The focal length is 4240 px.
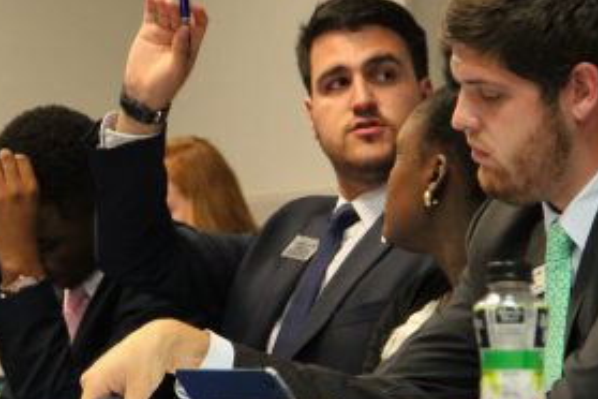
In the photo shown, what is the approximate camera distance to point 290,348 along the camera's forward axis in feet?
19.3

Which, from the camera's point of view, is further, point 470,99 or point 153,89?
point 153,89

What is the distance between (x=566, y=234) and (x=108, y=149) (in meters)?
1.69

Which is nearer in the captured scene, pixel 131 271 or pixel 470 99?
pixel 470 99

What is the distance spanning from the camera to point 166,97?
234 inches

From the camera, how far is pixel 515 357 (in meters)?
3.08

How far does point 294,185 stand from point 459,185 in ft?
16.2

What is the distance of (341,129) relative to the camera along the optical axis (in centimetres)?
638

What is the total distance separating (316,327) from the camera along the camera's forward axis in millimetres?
5812

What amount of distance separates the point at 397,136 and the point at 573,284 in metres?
1.59

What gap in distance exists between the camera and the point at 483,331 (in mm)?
3224

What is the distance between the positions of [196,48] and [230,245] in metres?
0.80

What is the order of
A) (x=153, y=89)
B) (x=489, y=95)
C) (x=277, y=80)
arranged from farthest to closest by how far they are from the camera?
(x=277, y=80) > (x=153, y=89) > (x=489, y=95)

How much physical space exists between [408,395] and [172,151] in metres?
4.29

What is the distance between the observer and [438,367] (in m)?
4.77

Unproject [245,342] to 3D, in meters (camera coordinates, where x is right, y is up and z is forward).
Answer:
(-0.08, -0.21, 6.18)

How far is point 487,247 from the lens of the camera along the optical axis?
15.9 ft

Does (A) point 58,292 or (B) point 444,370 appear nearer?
(B) point 444,370

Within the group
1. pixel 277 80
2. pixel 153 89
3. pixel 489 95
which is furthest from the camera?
pixel 277 80

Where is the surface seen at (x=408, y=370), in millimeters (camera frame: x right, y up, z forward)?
(124, -193, 4795)

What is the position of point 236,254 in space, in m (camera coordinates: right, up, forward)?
(-0.10, -0.09, 6.86)

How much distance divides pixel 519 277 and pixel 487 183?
1.29m

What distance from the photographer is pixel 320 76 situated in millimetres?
6562
